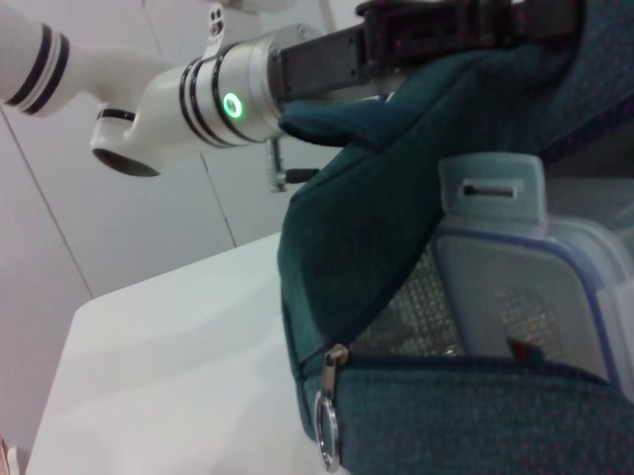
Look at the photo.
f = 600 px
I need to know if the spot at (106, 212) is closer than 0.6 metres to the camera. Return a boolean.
False

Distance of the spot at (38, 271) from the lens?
1.44 metres.

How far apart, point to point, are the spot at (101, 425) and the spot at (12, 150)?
1.08 metres.

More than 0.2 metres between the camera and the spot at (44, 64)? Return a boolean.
True

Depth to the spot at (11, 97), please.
0.39 metres.

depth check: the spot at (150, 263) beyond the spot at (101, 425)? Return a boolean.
True

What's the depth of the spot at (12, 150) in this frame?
1.34 metres.

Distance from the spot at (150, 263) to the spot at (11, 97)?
1.14 metres.

